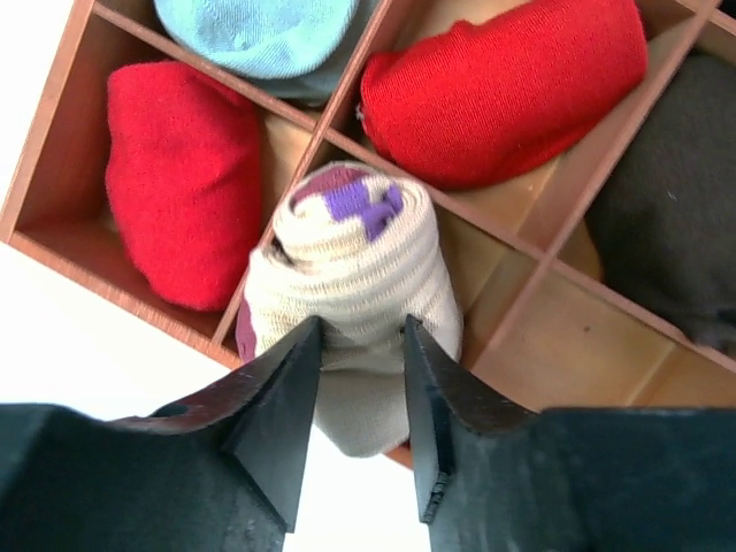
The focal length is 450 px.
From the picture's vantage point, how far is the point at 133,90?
0.149m

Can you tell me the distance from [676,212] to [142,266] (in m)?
0.183

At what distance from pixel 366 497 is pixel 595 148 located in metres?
0.181

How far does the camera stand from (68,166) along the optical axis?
0.544 feet

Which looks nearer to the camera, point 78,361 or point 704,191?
point 704,191

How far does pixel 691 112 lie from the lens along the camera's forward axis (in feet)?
0.457

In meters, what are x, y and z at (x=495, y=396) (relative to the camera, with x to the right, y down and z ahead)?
(0.022, 0.023, 0.085)

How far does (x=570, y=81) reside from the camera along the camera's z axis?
135mm

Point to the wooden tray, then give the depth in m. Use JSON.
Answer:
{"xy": [104, 276], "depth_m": 0.161}

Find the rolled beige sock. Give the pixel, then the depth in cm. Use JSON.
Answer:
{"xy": [357, 259], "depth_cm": 12.4}

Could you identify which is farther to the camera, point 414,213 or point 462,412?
point 414,213

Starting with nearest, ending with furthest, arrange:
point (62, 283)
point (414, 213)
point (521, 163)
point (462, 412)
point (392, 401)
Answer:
point (462, 412)
point (414, 213)
point (392, 401)
point (521, 163)
point (62, 283)

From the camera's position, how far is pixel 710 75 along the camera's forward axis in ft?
0.456

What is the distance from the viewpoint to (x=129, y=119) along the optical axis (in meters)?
0.152

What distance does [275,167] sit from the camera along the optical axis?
0.187m

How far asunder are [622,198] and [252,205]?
0.433ft

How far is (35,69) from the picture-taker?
7.33 inches

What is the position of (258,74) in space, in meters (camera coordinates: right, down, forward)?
(-0.039, -0.066, 0.149)

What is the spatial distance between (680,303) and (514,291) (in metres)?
0.053
